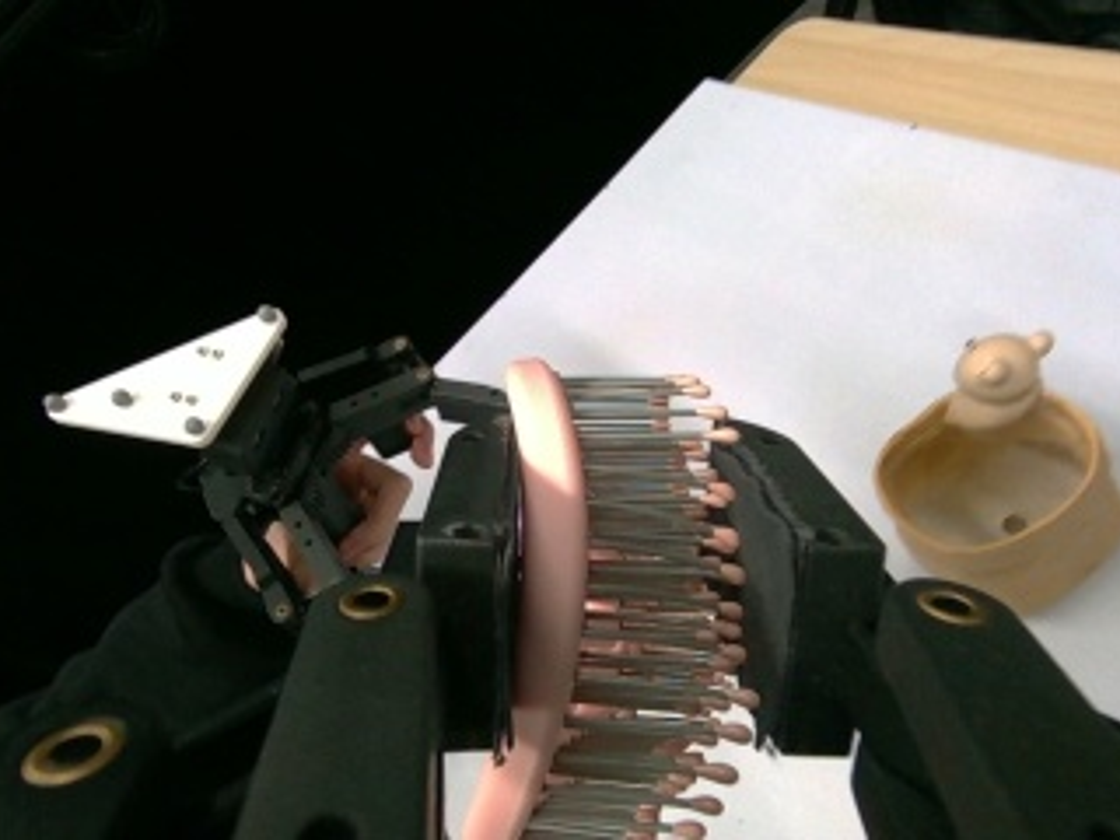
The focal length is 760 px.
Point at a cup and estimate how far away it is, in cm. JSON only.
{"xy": [1006, 488], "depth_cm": 32.6}
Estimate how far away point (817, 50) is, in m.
0.60
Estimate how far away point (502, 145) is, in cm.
121.4
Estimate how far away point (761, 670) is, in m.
0.08
